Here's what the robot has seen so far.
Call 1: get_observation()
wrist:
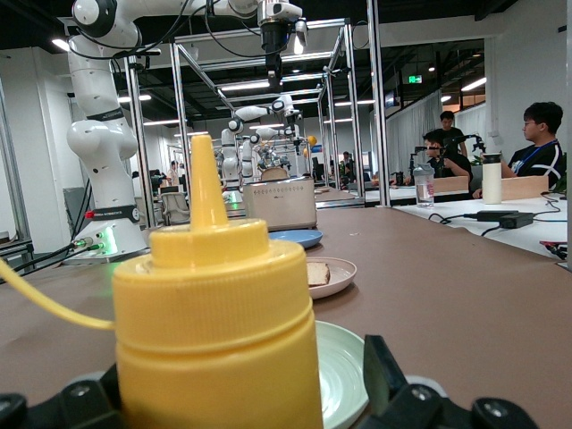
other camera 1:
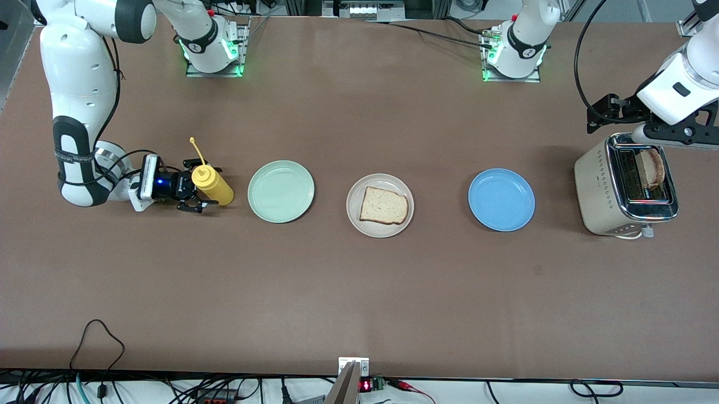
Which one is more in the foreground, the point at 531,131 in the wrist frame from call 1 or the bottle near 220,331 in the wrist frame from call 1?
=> The bottle near 220,331 in the wrist frame from call 1, I think.
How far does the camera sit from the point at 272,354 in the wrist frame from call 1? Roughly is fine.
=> Roughly 90 millimeters from the viewpoint.
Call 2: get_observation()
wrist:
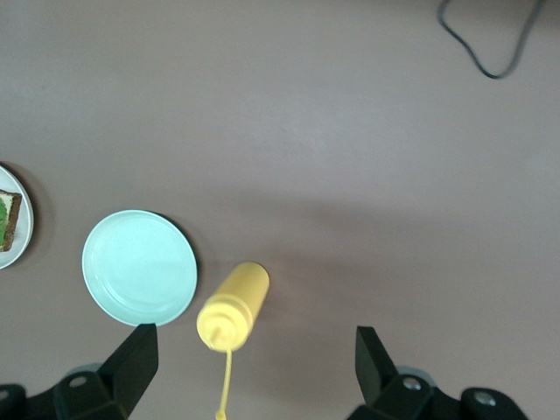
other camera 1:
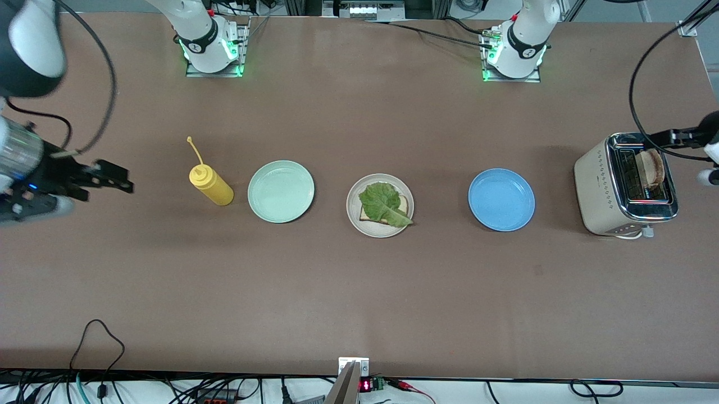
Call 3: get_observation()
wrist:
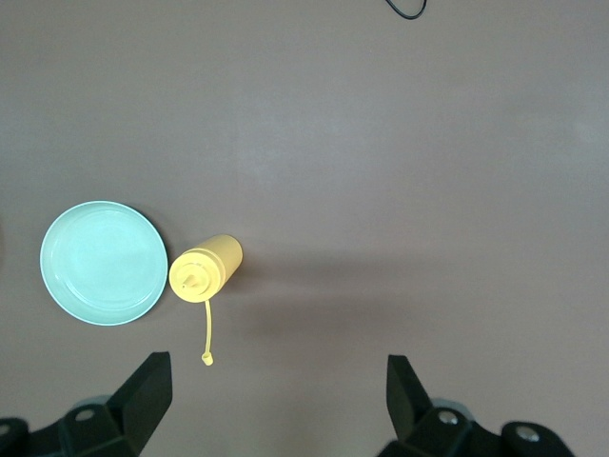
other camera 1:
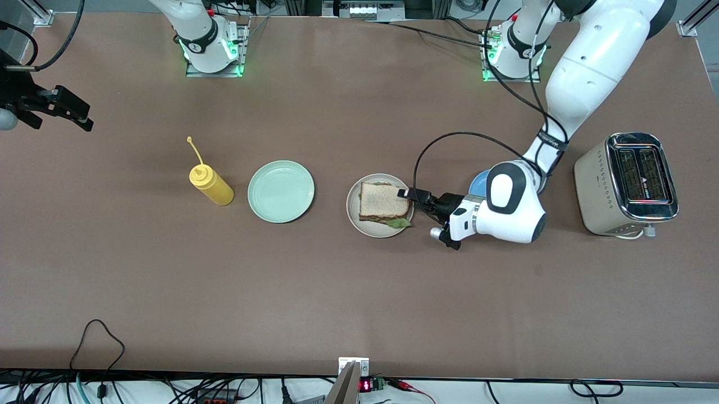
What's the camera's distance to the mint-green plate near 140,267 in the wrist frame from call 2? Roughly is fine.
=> Roughly 568 millimeters from the viewpoint.
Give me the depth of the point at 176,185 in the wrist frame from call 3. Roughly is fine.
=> I'd say 584 millimeters.
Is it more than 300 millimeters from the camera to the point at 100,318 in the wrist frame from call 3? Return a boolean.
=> true
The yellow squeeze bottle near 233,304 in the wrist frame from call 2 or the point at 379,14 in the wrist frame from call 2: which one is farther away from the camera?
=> The point at 379,14 in the wrist frame from call 2 is further.
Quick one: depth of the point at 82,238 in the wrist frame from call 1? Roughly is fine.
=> The depth is 986 millimeters.
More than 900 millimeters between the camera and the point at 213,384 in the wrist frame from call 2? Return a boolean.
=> false
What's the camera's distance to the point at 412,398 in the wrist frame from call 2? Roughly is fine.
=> The camera is 98 millimeters from the point at 412,398 in the wrist frame from call 2.
